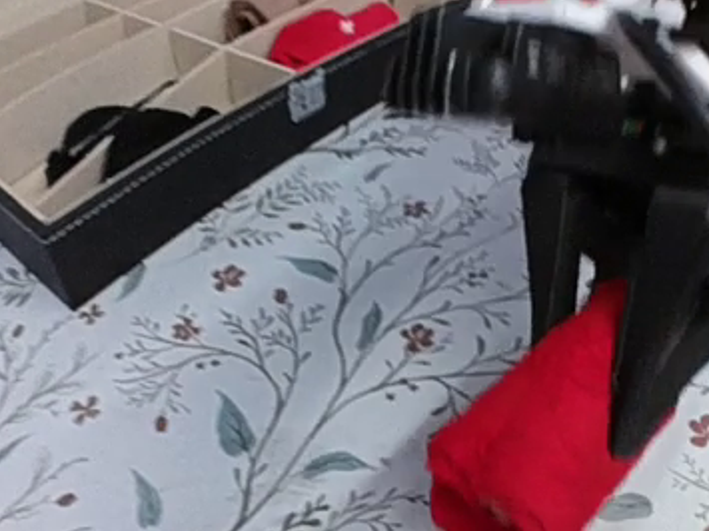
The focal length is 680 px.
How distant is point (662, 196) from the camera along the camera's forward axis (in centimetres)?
16.9

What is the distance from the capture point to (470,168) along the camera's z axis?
0.38m

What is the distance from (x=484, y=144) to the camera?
40.3cm

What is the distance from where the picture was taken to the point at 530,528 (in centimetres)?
15.8

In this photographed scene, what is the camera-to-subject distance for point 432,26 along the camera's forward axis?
0.446ft

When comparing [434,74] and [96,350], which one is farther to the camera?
[96,350]

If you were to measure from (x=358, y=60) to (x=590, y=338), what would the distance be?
10.30 inches

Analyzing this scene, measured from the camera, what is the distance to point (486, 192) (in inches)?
14.50

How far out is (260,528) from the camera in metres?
0.23

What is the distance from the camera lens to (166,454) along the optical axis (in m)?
0.25

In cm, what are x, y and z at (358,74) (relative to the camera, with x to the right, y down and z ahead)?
(0.1, -11.5, 40.1)

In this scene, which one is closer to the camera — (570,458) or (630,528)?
(570,458)

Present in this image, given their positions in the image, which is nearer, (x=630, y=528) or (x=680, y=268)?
(x=680, y=268)

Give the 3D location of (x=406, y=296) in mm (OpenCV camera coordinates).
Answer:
(24, 14, 311)

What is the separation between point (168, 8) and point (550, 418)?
432 millimetres

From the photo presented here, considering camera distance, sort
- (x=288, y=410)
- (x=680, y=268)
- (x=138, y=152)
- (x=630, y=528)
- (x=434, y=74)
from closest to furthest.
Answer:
1. (x=434, y=74)
2. (x=680, y=268)
3. (x=630, y=528)
4. (x=288, y=410)
5. (x=138, y=152)

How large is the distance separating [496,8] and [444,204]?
0.23 metres

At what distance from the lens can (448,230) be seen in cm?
34.4

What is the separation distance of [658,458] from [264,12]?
13.94 inches

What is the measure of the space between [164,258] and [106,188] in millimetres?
50

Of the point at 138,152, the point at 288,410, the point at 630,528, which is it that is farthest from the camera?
the point at 138,152

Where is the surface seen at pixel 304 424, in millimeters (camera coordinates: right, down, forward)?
(-20, 62, 262)

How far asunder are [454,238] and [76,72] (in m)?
0.25
